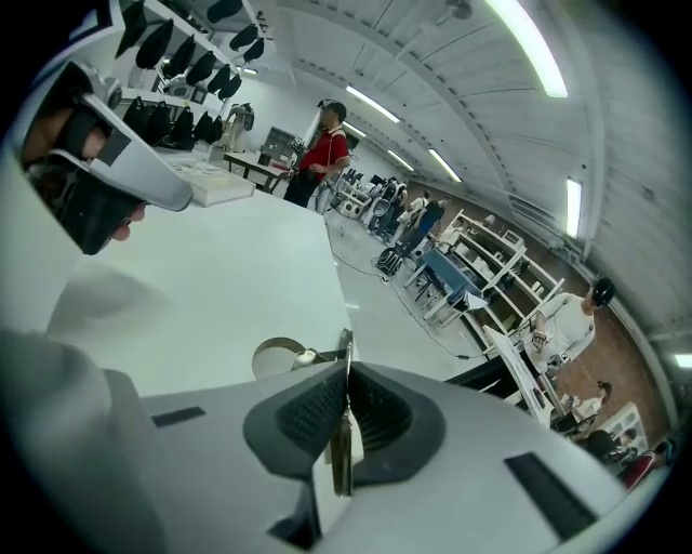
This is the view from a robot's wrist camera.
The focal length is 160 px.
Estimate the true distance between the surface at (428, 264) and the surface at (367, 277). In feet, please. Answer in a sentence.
My estimate is 3.2 ft.
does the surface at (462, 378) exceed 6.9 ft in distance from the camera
No.
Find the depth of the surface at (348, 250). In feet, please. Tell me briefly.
Somewhere near 8.4 ft.
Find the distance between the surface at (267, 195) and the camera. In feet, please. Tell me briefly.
Estimated at 1.5 ft.
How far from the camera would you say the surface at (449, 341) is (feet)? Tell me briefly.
Close to 6.8 ft.
